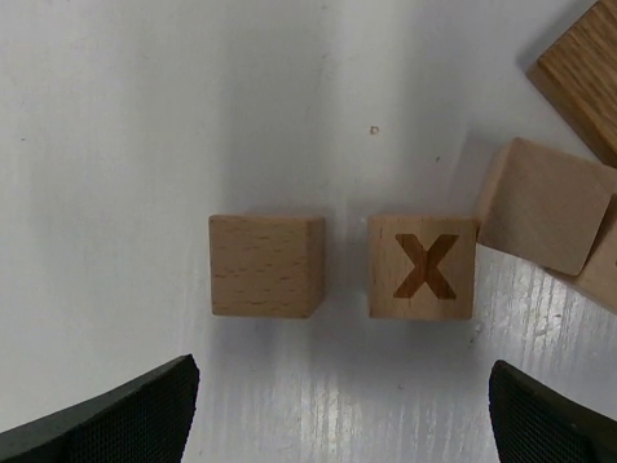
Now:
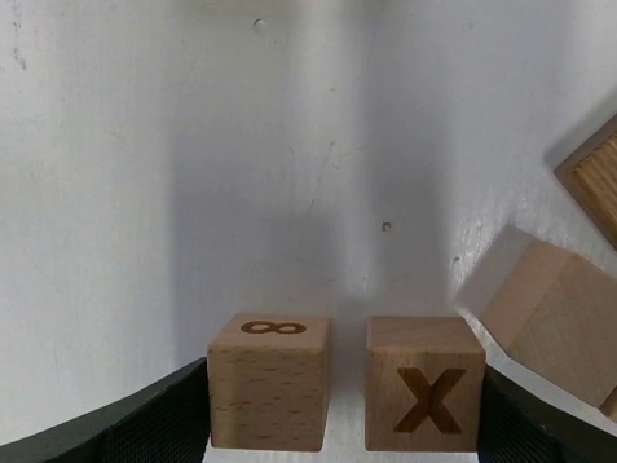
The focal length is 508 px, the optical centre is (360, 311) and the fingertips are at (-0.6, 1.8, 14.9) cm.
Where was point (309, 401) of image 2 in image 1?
[298, 268]
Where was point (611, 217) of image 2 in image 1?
[576, 105]
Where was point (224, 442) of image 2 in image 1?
[223, 309]
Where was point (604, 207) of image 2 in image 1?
[569, 95]
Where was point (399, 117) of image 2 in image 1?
[383, 29]
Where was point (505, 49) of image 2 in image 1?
out of view
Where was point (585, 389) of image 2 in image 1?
[560, 260]
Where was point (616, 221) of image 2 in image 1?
[580, 108]
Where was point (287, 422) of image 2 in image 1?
[278, 288]
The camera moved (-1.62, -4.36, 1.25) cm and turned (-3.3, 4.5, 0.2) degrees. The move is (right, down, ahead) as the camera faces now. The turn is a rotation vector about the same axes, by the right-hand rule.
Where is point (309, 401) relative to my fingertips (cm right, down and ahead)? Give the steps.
Same point in image 1: (298, 268)
Lens distortion: small
Corrected for the turn = (298, 268) rotated by (3.3, -4.5, -0.2) degrees = (256, 238)
Disparity in y = 238 - 401 = -163 px
Pixels from centre = 238 - 311 = -73 px
Depth = (focal length × move down - pixels from centre × move ahead) / disparity = (508 × (-4.36) - (-73) × 1.25) / (-163) = (-2214.88 - (-91.25)) / (-163) = -2123.63 / (-163) = 13.0 cm
Right of the camera = (x - centre x) × depth / focal length = (309 - 360) × 13.0 / 508 = -1.3 cm
Down from the camera = (y - centre y) × depth / focal length = (401 - 311) × 13.0 / 508 = 2.3 cm
Offset = (right, down, depth) - fingertips = (-1.3, 2.3, 13.0) - (-0.6, 1.8, 14.9) = (-0.7, 0.5, -1.9) cm
Would closing now pinch that exact spot? maybe
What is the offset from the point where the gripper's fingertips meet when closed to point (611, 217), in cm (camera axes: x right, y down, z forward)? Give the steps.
Same point in image 1: (576, 105)
Lens distortion: small
Corrected for the turn = (576, 105) rotated by (3.3, -4.5, -0.2) degrees = (534, 76)
Disparity in y = 76 - 217 = -141 px
Pixels from centre = 76 - 311 = -235 px
Depth = (focal length × move down - pixels from centre × move ahead) / disparity = (508 × (-4.36) - (-235) × 1.25) / (-141) = (-2214.88 - (-293.75)) / (-141) = -1921.13 / (-141) = 13.6 cm
Right of the camera = (x - centre x) × depth / focal length = (611 - 360) × 13.6 / 508 = 6.7 cm
Down from the camera = (y - centre y) × depth / focal length = (217 - 311) × 13.6 / 508 = -2.5 cm
Offset = (right, down, depth) - fingertips = (6.7, -2.5, 13.6) - (-0.6, 1.8, 14.9) = (7.3, -4.3, -1.3) cm
Would closing now pinch that exact spot? no
